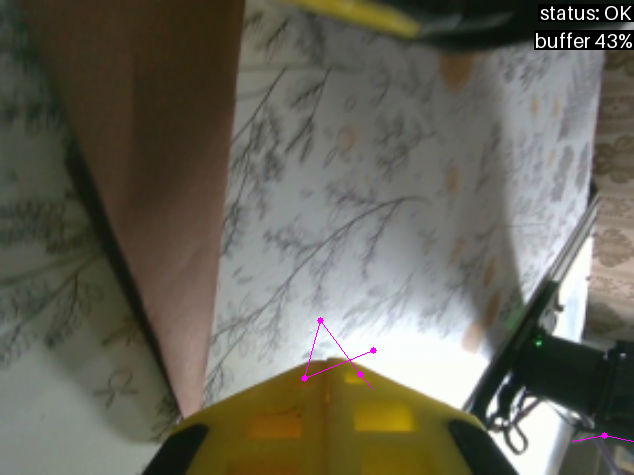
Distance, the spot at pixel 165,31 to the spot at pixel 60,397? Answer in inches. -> 4
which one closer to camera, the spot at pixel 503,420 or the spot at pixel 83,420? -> spot at pixel 83,420
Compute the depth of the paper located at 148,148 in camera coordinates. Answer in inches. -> 4
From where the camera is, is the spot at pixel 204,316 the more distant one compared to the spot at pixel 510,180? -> No.
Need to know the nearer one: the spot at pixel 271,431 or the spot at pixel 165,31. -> spot at pixel 271,431
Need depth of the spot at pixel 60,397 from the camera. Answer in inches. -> 4
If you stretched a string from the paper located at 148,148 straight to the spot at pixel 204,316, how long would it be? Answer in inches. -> 2
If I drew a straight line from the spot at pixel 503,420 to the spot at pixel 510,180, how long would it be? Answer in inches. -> 8
